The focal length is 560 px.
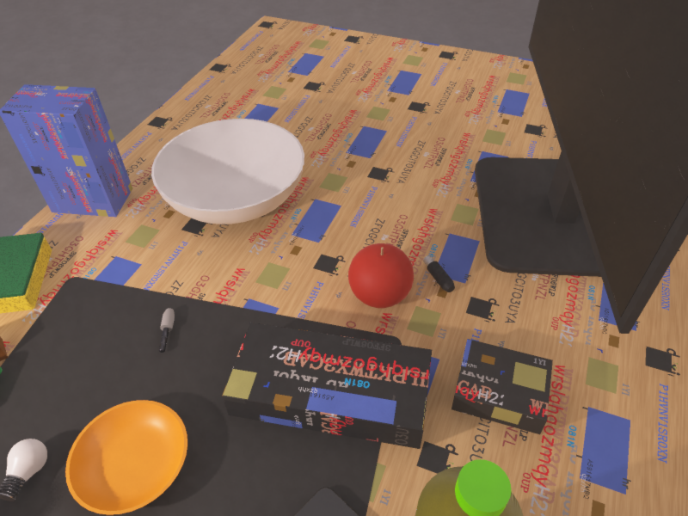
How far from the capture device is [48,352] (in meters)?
0.607

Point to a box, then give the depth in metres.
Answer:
(330,384), 0.530 metres

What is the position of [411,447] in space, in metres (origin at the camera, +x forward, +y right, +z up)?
(0.526, 0.063, -0.177)

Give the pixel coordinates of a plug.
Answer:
[439,274]

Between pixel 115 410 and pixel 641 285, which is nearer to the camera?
pixel 641 285

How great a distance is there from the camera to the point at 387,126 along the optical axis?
2.920 feet

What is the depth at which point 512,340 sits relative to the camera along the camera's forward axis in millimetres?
608

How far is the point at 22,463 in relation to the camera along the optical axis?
49.5 cm

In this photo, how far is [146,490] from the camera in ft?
1.634

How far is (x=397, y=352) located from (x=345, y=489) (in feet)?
0.444

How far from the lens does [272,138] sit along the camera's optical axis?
80.3 cm

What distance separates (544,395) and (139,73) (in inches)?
103.27

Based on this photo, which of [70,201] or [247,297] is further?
[70,201]

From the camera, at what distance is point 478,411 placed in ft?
1.767

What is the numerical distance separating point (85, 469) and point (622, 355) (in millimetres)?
539

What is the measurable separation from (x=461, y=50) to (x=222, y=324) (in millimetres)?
727

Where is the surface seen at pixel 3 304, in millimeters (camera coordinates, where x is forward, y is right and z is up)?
(633, -383, -52)

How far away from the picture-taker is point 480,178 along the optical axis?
2.566 ft

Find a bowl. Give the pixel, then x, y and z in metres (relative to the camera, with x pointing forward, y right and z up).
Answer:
(126, 457), at (0.521, -0.201, -0.184)

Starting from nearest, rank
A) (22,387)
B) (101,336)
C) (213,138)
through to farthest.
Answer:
1. (22,387)
2. (101,336)
3. (213,138)
